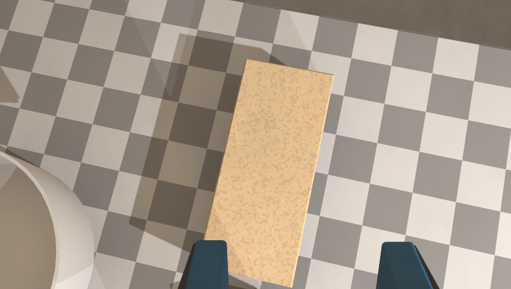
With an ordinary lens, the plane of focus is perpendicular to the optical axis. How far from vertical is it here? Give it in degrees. 78
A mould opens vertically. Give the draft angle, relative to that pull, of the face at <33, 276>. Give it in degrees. 90
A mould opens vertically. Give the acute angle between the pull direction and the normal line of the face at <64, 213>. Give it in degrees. 86
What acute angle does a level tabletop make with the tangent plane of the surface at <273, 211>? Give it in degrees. 0
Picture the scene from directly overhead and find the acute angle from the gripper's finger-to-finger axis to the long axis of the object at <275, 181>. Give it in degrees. 78
